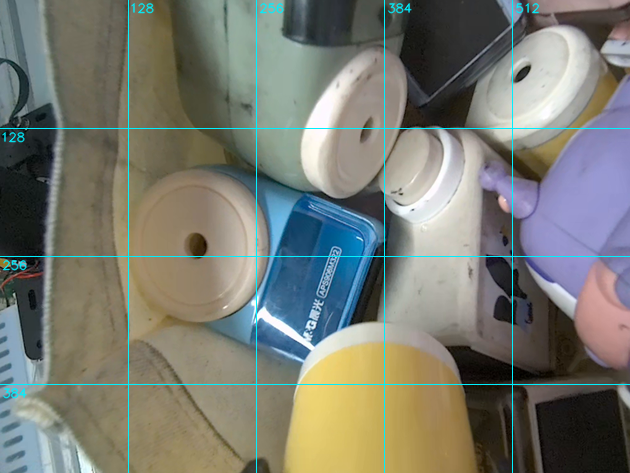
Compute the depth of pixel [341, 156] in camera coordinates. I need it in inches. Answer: Estimated at 5.4 in.
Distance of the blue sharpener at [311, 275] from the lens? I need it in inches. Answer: It's roughly 5.8 in from the lens.
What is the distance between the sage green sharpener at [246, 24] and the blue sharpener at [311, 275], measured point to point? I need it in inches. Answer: I get 2.9 in.
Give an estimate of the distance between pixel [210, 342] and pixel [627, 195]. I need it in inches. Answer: Roughly 5.3 in in a straight line.
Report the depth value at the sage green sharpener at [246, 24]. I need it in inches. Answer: Somewhere near 4.8 in.
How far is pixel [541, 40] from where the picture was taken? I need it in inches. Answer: The camera is 6.0 in from pixel [541, 40].
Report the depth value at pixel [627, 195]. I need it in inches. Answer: I'd estimate 3.8 in.
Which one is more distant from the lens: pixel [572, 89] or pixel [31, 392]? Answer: Pixel [572, 89] is more distant.
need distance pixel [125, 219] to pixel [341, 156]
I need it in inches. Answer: Just about 2.7 in.
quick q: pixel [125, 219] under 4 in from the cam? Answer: nope
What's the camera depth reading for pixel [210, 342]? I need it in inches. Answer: Somewhere near 5.8 in.
